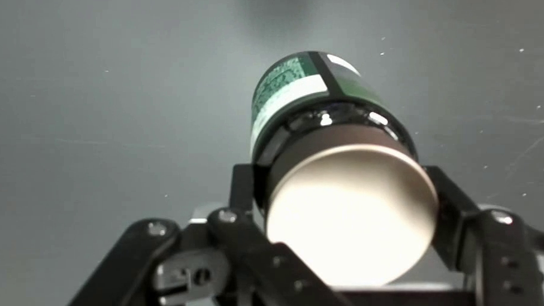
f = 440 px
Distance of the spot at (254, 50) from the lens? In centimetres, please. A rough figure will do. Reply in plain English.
The camera is separated from the spot at (254, 50) by 38 cm.

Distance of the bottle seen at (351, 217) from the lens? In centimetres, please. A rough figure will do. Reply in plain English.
The camera is separated from the bottle seen at (351, 217) by 15 cm.

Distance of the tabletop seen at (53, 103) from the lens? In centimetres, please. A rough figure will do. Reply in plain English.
The camera is separated from the tabletop seen at (53, 103) by 39 cm.

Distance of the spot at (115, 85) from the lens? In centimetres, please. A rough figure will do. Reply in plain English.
The camera is separated from the spot at (115, 85) by 38 cm.

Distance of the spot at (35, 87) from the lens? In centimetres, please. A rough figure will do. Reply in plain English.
The camera is separated from the spot at (35, 87) by 38 cm.

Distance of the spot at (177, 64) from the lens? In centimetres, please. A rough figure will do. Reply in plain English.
The camera is separated from the spot at (177, 64) by 38 cm.

